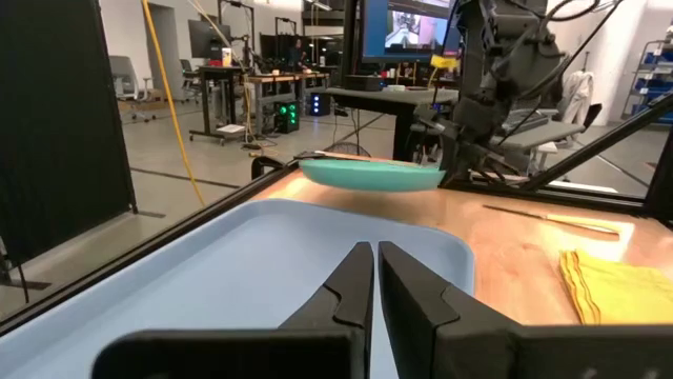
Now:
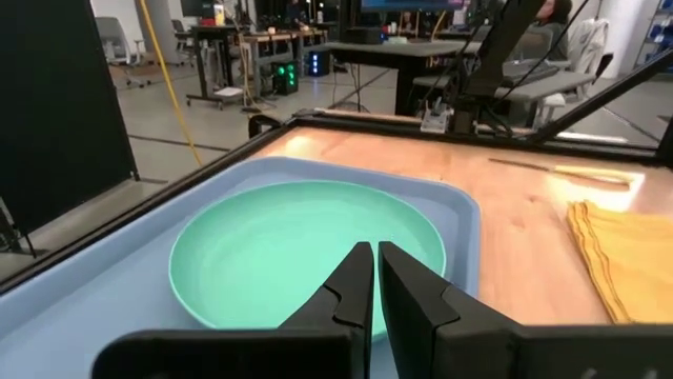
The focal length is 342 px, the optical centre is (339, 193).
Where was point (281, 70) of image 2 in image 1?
[283, 109]
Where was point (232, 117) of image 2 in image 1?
[233, 153]
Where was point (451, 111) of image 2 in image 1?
[447, 157]
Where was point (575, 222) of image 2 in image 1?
[567, 271]
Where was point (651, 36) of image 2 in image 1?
[636, 88]
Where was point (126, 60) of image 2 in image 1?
[134, 96]
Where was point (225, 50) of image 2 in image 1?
[230, 89]
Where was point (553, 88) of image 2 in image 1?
[545, 138]
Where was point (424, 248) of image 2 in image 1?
hidden
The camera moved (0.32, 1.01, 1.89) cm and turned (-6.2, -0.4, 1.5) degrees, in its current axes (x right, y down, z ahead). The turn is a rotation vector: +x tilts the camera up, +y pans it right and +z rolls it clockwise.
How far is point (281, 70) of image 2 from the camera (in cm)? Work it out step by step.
Same point in image 1: (283, 109)
Lens distortion: small
With the camera's turn undone = (283, 109) rotated by (6.2, 0.4, -1.5) degrees = (281, 70)
Disparity in x = 281 − 281 = 0 px, too small to triangulate
Estimated depth ≈ 445.6 cm
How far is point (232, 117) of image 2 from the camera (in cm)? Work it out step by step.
Same point in image 1: (233, 153)
Lens distortion: small
With the camera's turn undone = (233, 153) rotated by (6.2, 0.4, -1.5) degrees = (232, 118)
Disparity in y = 118 − 117 = 1 px, too small to triangulate
Estimated depth ≈ 389.0 cm
